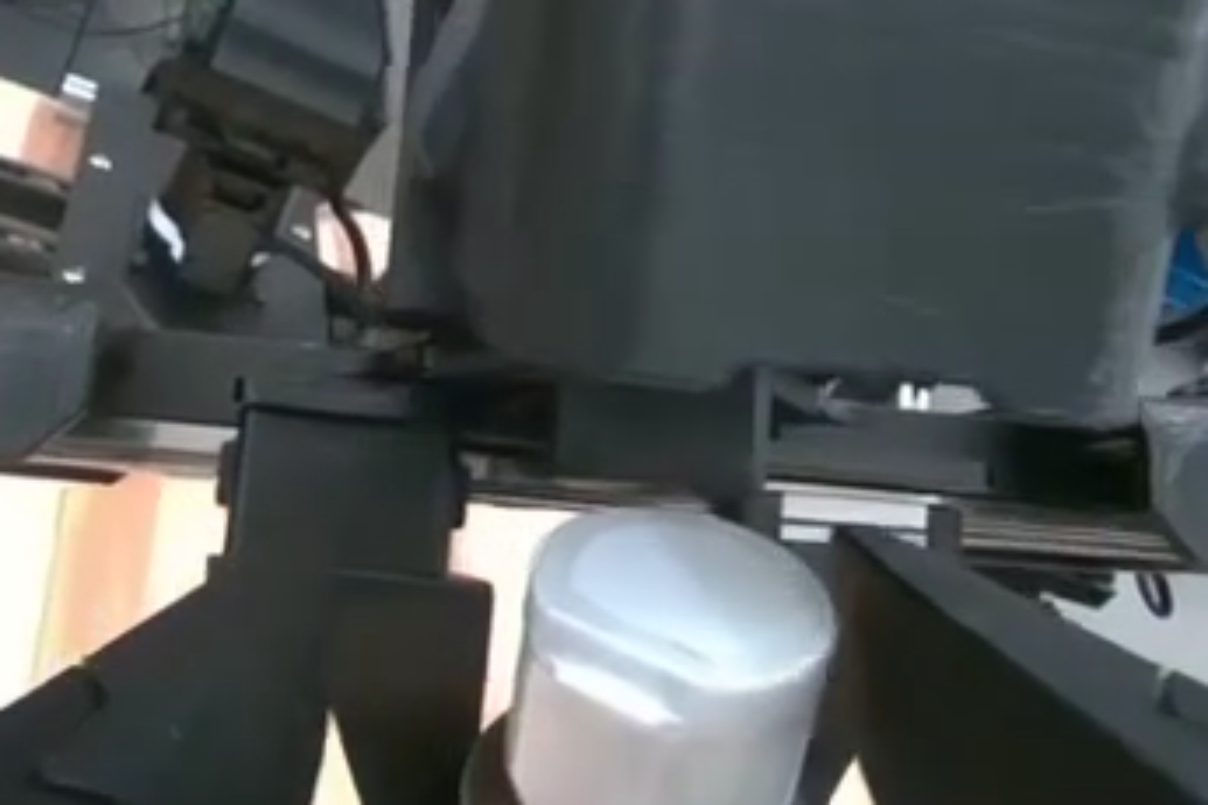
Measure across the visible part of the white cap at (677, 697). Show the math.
True span ≈ 2.4 cm
Opposite edges: (524, 658), (812, 733)
Span in pixels = √((812 − 524)² + (733 − 658)²) = 298 px
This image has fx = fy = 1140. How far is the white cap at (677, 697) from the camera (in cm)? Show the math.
Distance = focal length × true span ÷ span in pixels = 1140 × 2.4 ÷ 298 = 9.2 cm
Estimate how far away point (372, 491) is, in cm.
12.5
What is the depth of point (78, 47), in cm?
217.1
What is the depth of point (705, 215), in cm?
7.4
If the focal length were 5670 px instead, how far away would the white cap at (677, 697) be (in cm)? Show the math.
Distance = focal length × true span ÷ span in pixels = 5670 × 2.4 ÷ 298 = 45.7 cm
